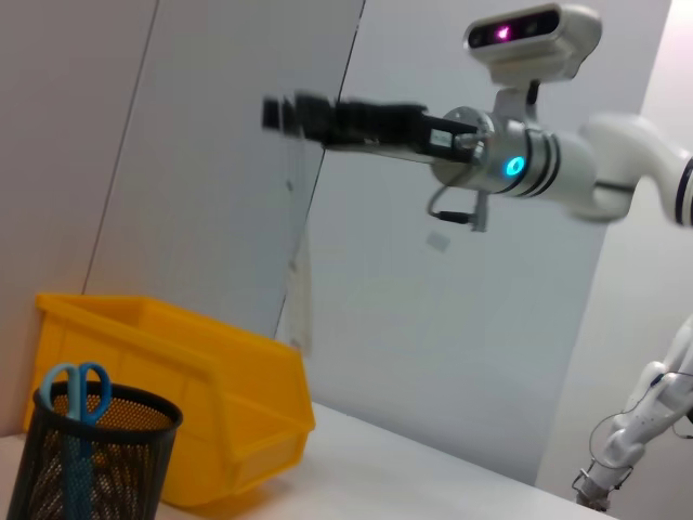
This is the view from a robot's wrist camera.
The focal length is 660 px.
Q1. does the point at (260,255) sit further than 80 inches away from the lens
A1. No

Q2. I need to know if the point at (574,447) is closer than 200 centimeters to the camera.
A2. No

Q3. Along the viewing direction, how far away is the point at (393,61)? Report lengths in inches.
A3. 36.9 inches

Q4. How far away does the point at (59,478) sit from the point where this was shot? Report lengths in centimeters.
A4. 34.3 centimeters

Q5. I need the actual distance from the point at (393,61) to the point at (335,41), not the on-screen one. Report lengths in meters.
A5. 0.089 meters

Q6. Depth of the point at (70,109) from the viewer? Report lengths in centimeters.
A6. 53.7 centimeters

